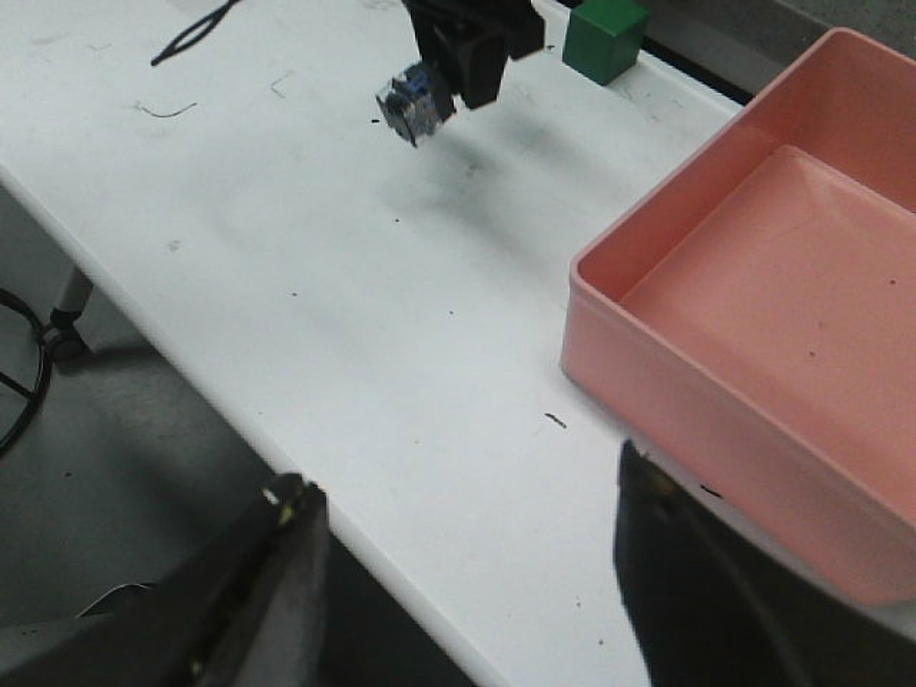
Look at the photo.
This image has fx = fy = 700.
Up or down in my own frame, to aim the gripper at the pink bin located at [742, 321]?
Down.

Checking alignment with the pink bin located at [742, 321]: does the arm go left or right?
Right.

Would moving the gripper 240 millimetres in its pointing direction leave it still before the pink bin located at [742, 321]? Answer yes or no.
yes

